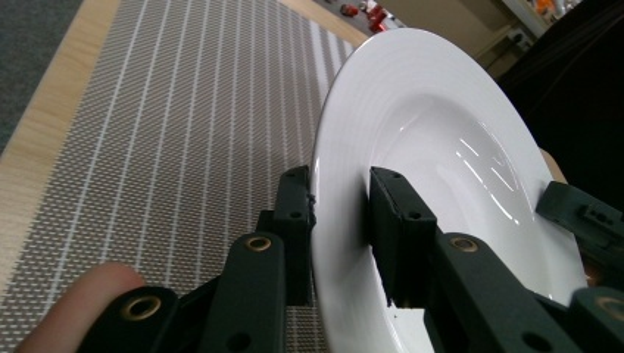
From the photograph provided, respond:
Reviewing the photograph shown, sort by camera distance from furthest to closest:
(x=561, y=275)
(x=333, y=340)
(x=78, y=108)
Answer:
(x=561, y=275)
(x=78, y=108)
(x=333, y=340)

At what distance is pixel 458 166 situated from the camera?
19.1cm

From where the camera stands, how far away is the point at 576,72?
1.176 m

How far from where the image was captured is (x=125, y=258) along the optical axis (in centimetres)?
13.1

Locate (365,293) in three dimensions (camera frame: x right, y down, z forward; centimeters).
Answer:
(1.4, 3.1, 8.4)

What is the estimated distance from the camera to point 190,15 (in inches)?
8.79

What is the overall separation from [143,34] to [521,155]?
246 millimetres

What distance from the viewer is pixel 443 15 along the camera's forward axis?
178.7 centimetres

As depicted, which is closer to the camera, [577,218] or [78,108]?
[78,108]

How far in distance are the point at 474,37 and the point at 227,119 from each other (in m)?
2.014

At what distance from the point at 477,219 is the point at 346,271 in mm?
139

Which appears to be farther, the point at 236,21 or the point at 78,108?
the point at 236,21

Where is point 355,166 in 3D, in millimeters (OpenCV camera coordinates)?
(14, -3, 101)

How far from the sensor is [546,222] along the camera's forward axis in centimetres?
19.5

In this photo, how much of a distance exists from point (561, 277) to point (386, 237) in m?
0.166

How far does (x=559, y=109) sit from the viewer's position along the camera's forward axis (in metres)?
1.203

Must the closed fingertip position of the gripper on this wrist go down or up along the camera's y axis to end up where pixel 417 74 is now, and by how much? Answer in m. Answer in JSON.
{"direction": "up", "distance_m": 0.059}

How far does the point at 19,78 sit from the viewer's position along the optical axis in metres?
0.766

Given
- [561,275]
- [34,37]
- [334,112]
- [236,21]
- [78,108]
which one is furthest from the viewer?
[34,37]

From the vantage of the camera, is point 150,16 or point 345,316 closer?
point 345,316

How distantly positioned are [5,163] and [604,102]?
149.5cm

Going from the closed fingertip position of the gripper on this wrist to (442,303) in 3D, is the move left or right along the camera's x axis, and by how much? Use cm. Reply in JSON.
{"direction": "right", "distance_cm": 1.8}

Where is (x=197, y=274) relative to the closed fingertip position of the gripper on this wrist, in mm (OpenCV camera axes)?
(-61, 37, 31)

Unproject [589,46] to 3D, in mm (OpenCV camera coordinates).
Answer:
(1008, -475, 1154)

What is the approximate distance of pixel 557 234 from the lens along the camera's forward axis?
194 millimetres

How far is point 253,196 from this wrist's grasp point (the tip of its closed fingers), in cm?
8.2

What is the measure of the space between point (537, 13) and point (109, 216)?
6.774 feet
